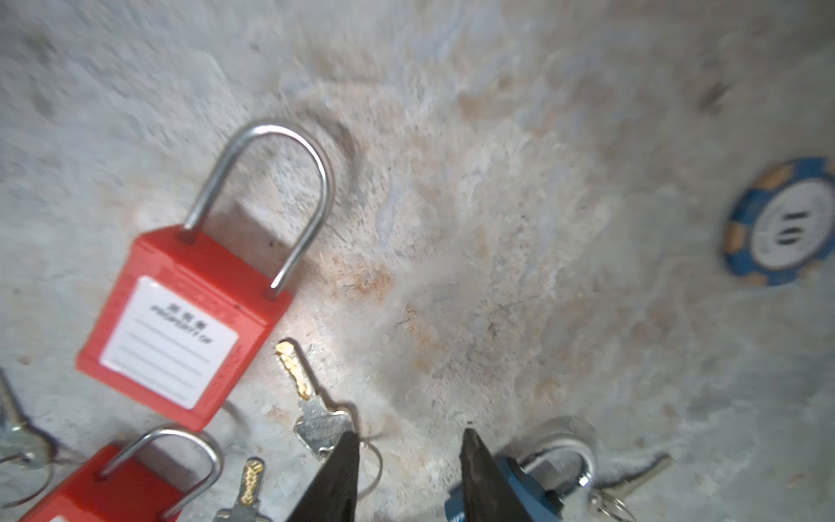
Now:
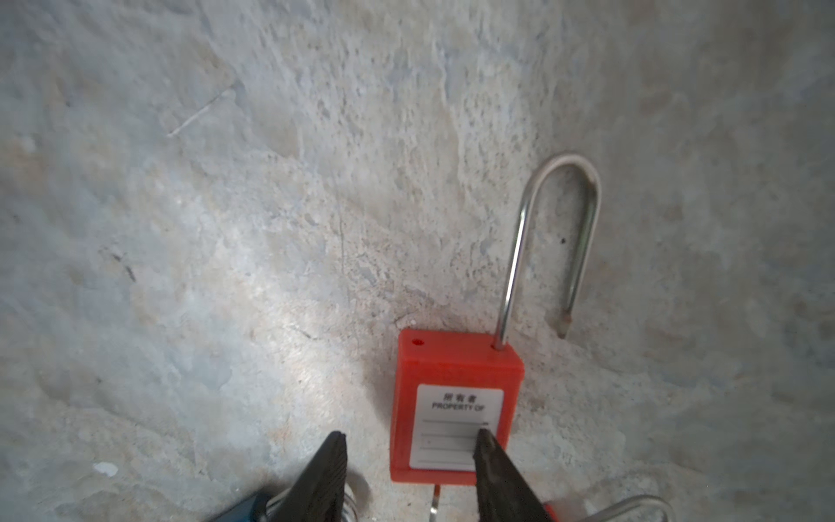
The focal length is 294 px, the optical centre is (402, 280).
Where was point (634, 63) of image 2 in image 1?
out of view
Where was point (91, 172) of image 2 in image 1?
out of view
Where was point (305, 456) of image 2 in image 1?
out of view
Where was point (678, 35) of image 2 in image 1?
out of view
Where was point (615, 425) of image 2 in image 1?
[180, 38]
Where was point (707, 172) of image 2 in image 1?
out of view
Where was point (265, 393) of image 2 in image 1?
out of view
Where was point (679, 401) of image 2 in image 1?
out of view
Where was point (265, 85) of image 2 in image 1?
out of view
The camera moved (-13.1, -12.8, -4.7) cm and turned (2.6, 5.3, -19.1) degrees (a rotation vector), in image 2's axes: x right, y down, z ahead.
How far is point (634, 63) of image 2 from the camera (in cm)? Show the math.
Match in image 1: out of view, so can't triangulate
Depth: about 8.5 cm
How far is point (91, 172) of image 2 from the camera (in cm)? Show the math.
Match in image 1: out of view, so can't triangulate
Depth: about 8.9 cm
